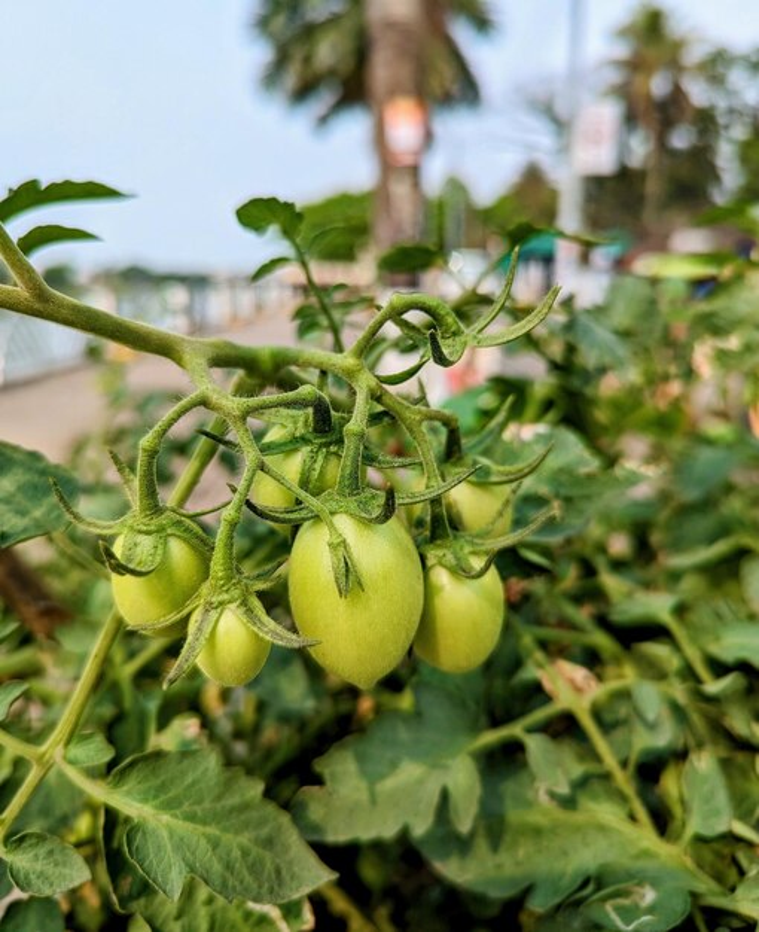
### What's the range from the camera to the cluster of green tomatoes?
Roughly 0.358 metres.

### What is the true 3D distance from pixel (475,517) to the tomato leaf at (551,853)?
That's roughly 0.110 metres.

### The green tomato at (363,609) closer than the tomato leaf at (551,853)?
yes

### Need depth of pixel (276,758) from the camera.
Roughly 0.500 metres from the viewpoint.

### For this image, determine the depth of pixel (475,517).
I'd say 0.406 metres.

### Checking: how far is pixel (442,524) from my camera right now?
About 0.385 metres.

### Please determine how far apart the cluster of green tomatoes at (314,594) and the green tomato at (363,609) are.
Estimated: 0.014 metres.

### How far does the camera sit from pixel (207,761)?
Close to 0.387 metres.

